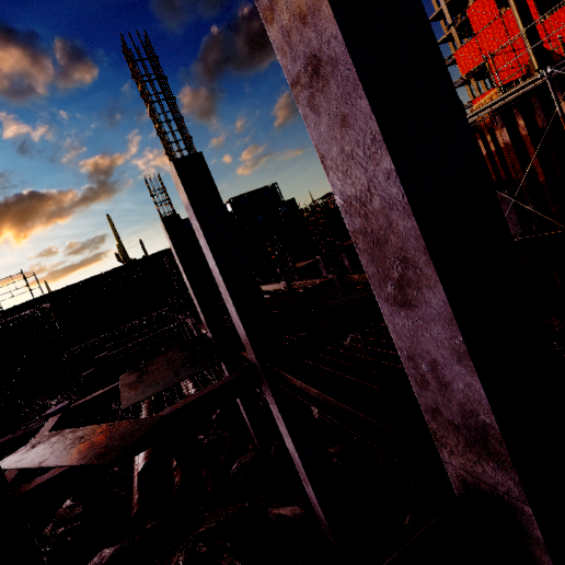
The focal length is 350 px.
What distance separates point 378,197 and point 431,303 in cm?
66

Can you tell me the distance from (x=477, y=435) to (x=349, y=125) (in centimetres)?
192

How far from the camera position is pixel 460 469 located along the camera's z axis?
7.91ft

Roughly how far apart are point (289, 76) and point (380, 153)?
0.90 m

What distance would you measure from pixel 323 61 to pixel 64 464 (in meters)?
6.80

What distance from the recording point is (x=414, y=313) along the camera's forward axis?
2.15m

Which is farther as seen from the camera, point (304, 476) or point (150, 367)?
point (150, 367)

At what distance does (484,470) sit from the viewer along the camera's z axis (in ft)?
7.23

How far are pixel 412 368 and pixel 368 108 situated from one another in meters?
1.64

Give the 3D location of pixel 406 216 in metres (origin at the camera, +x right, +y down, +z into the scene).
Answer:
(0.65, -0.36, 1.86)

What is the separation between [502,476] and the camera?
6.87 feet

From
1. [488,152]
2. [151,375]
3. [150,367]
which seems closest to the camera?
[151,375]

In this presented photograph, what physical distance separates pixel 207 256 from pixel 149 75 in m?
3.77

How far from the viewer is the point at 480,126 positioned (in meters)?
21.2

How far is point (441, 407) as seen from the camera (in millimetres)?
2307

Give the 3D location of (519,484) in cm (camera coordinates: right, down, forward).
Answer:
(127, 108, 200)

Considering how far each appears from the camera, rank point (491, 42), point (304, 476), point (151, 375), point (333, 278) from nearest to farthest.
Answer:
point (304, 476), point (151, 375), point (333, 278), point (491, 42)

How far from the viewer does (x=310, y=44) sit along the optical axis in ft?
6.33

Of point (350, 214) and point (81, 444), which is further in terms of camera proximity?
point (81, 444)

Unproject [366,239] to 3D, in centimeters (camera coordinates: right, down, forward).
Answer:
(53, -28, 224)

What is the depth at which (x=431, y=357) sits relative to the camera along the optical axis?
85.8 inches

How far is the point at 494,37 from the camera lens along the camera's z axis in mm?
49369

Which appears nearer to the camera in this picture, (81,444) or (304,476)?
(81,444)
